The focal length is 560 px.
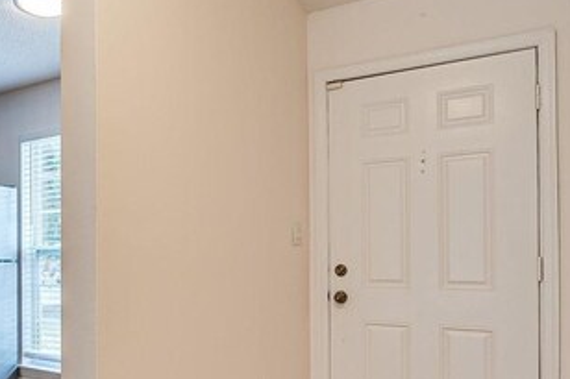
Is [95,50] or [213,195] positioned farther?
[213,195]

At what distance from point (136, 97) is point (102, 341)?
0.70 m

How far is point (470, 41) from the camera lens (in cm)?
290

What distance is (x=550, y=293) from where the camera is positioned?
2.66 meters

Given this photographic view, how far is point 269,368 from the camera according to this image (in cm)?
243

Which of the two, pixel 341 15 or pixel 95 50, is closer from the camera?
pixel 95 50

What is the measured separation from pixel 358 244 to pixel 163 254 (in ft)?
4.88

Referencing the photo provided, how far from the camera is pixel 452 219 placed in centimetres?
283

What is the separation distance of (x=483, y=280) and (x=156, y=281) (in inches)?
67.2

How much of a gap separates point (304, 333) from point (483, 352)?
81 centimetres

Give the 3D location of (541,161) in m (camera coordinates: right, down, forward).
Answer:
(1.07, -0.10, 2.73)

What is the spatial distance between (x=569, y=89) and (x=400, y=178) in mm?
746

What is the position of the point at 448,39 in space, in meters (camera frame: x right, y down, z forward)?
(0.73, -0.68, 2.94)

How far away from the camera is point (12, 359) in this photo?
3807mm

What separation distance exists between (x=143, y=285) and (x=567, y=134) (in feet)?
6.60

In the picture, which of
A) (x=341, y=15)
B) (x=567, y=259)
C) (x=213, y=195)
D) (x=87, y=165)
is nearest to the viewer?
(x=87, y=165)

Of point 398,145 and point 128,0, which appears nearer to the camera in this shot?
point 128,0

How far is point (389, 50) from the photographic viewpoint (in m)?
3.03

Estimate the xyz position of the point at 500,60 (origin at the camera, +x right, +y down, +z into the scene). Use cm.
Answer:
(93, -56, 286)

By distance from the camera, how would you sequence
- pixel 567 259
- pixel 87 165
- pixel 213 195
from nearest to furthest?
pixel 87 165 → pixel 213 195 → pixel 567 259

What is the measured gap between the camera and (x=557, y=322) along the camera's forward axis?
8.65ft

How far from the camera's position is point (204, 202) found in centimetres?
195

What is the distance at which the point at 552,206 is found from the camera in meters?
2.70
